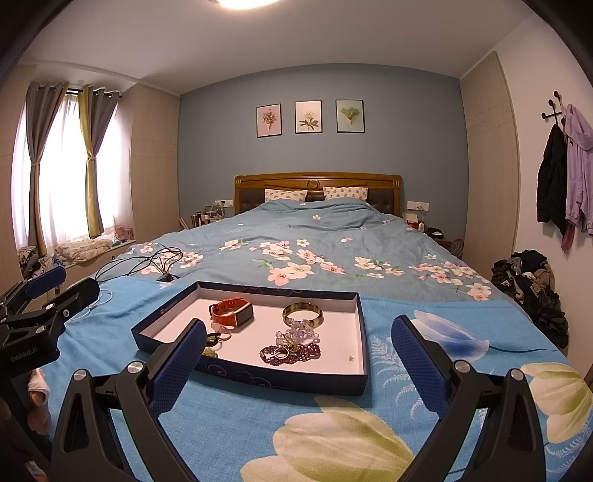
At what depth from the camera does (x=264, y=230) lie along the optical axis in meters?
1.159

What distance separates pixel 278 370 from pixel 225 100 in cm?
301.6

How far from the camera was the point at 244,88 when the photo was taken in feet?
7.066

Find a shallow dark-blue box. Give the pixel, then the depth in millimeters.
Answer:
(274, 380), 204 millimeters

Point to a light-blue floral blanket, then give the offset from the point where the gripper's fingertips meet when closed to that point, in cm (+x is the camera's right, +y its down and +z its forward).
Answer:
(333, 426), offset (3.1, 11.6, 3.2)

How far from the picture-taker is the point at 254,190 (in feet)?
7.886

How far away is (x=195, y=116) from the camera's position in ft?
7.767

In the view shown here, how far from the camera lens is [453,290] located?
58.4cm

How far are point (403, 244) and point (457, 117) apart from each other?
6.725ft

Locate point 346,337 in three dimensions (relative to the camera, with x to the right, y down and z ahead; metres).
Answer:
(0.067, 0.112, 0.296)

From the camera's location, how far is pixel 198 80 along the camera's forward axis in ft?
6.565

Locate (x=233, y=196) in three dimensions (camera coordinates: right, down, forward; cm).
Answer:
(-76.1, -71.9, 257.6)

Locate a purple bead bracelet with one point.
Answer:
(289,356)

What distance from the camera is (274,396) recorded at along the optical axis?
0.201m

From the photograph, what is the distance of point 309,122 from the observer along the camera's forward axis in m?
2.157

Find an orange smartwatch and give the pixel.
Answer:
[233, 311]

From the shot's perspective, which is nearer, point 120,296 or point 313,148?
point 120,296

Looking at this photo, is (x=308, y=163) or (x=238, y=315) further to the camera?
(x=308, y=163)

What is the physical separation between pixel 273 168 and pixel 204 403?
248.4 centimetres

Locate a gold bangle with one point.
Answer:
[302, 314]

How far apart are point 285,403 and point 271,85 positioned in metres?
2.874
